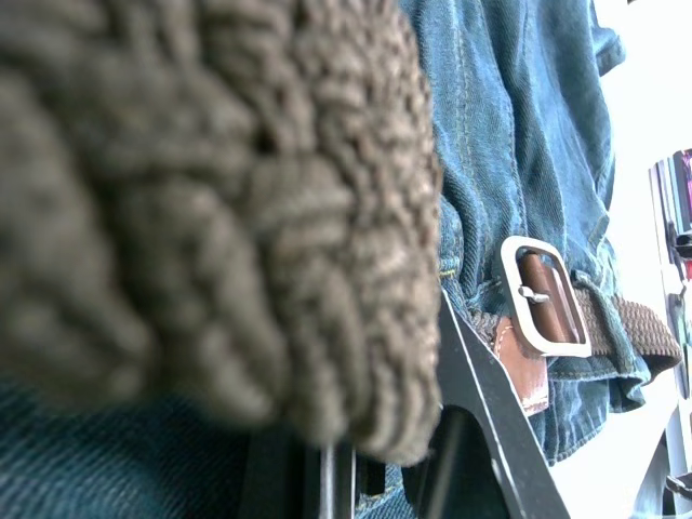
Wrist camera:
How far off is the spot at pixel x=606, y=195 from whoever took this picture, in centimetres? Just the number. 27.2
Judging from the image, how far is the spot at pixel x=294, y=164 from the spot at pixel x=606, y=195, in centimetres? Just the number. 28.2
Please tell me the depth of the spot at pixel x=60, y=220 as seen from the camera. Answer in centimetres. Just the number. 4.2
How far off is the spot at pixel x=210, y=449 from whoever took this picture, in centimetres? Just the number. 7.1
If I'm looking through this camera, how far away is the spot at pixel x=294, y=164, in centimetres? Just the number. 5.2
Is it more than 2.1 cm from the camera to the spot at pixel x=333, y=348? yep
